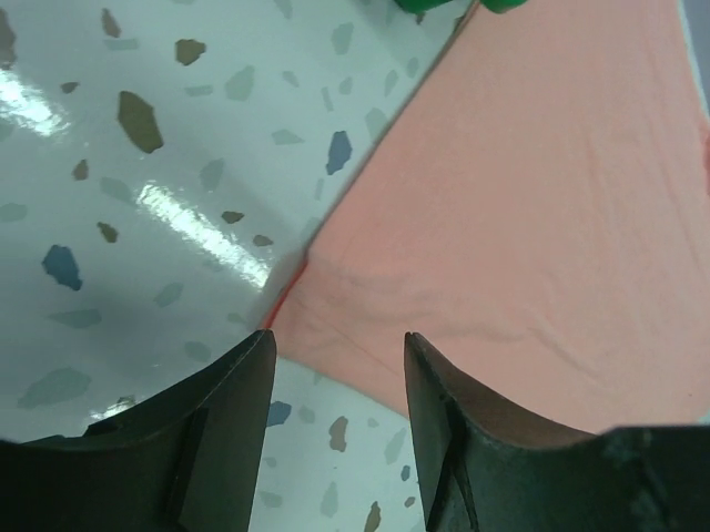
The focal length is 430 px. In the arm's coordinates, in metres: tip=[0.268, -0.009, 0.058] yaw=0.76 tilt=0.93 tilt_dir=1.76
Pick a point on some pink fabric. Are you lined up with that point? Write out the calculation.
Pink fabric: at (524, 224)
Going straight down, the gripper lands at: (272, 315)
Error right in the image ≈ 0.189 m
Error up in the image ≈ 0.042 m
Image right, in the arm's axes = (cos(yaw), sin(yaw)) = (cos(0.76), sin(0.76)) = (0.725, 0.689)
Image up, in the arm's axes = (-sin(yaw), cos(yaw)) = (-0.689, 0.725)
Move = error right × image right + error up × image up = 0.189 × (0.725, 0.689) + 0.042 × (-0.689, 0.725) = (0.108, 0.161) m
New position = tip + move = (0.268, -0.009) + (0.108, 0.161) = (0.376, 0.152) m
Length of the move = √(0.108² + 0.161²) = 0.194 m
Lined up (within 0.02 m)? 0.194 ≥ 0.02, so no
